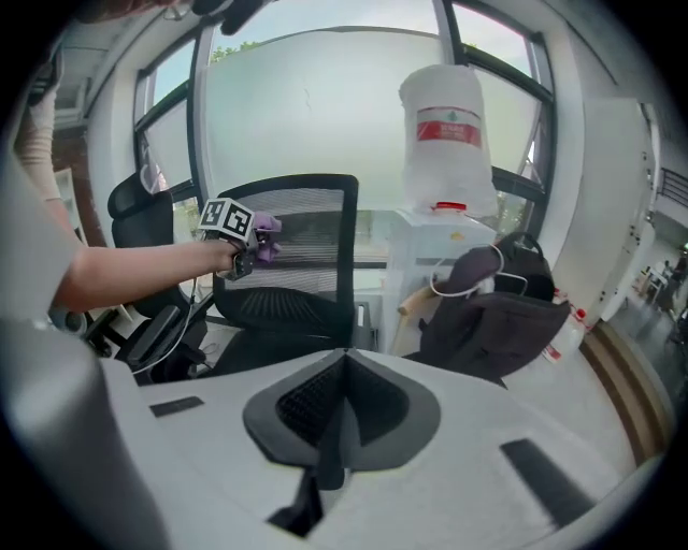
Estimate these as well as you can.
depth of the chair @ column 313, row 231 (inches)	16.8
depth offset pixel column 407, row 184 relative to pixel column 473, row 278 (inches)	8.6
